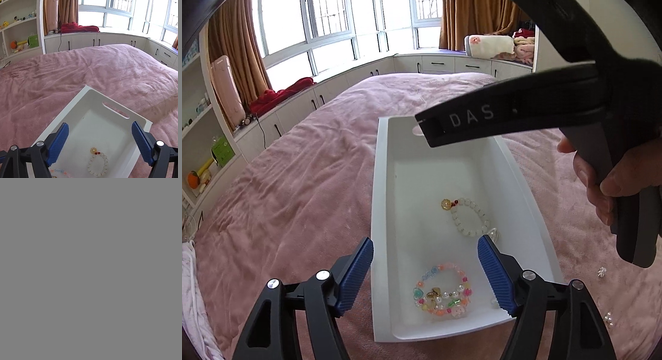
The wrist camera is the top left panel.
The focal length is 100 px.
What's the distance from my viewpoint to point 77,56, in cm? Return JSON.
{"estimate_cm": 71.0}
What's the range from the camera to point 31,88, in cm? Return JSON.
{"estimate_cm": 46.6}
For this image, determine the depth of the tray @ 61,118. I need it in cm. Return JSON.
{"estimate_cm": 19.3}
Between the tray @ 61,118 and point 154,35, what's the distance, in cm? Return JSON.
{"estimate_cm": 274.5}
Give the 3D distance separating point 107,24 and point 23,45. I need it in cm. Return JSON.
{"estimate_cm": 169.7}
